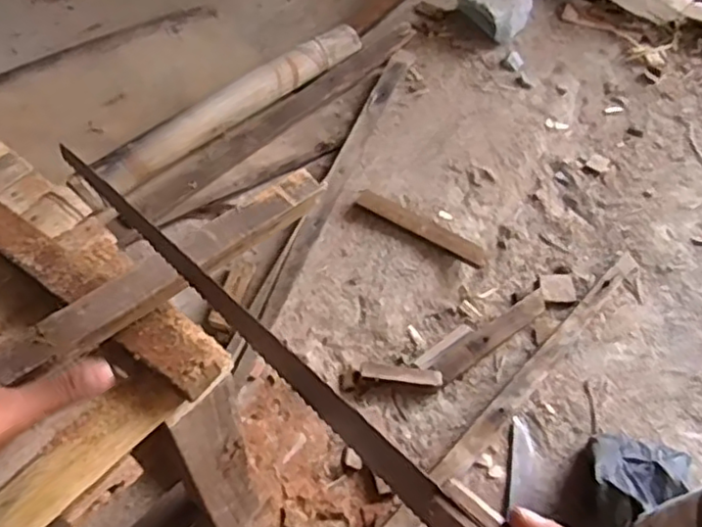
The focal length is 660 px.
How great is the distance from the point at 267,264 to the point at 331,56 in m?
0.42

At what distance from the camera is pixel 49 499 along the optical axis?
39.3 centimetres

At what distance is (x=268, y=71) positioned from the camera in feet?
3.57

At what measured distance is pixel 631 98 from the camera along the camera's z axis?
1.23m

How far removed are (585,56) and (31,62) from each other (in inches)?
40.04

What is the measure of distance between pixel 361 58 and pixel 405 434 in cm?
66.3

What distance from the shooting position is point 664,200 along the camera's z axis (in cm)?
110.0

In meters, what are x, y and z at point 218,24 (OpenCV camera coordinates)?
(-0.250, -0.450, 1.239)

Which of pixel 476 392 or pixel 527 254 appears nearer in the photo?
pixel 476 392

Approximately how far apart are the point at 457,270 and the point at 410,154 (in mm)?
226

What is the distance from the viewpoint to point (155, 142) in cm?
99.7

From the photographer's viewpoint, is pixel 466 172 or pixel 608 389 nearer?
pixel 608 389

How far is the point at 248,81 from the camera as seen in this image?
1.08 meters

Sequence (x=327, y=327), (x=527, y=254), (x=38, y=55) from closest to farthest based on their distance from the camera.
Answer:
(x=327, y=327)
(x=527, y=254)
(x=38, y=55)

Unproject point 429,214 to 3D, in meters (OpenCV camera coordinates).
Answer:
(0.120, -0.076, 1.024)

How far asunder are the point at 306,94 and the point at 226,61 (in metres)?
0.20

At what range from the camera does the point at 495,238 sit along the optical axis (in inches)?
40.91

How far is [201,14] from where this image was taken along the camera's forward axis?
1.25 metres

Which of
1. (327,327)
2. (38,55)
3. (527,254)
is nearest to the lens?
(327,327)

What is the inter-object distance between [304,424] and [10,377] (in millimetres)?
523

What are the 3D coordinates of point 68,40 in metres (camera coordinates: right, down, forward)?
(-0.538, -0.423, 1.234)

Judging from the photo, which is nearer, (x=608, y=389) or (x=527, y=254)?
(x=608, y=389)

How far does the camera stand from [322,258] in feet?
3.20
